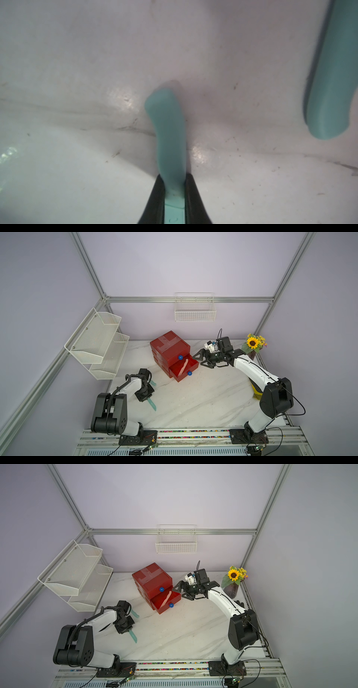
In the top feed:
**Question:** Find the distance between the spot at pixel (x=309, y=52) and the camera. Report lengths in meters.
**Answer:** Roughly 0.061 meters

**Question:** Which is farther away in this picture, the spot at pixel (x=146, y=132) or the spot at pixel (x=199, y=16)?
**Answer:** The spot at pixel (x=146, y=132)

**Question:** distance from camera to the spot at pixel (x=195, y=82) in meters?
**Answer:** Roughly 0.066 meters

**Question:** How long would a straight line from the spot at pixel (x=216, y=210) to the spot at pixel (x=199, y=16) be in meters?
**Answer:** Roughly 0.138 meters

**Question:** What's the straight distance from the spot at pixel (x=143, y=154) over to the spot at pixel (x=195, y=82) in meters?
**Answer:** Roughly 0.056 meters

**Question:** Is the spot at pixel (x=216, y=210) nearer than 0.052 meters to the camera or not?
**Answer:** No

**Question:** Camera distance of the spot at pixel (x=137, y=157) in meters?
**Answer:** Roughly 0.086 meters

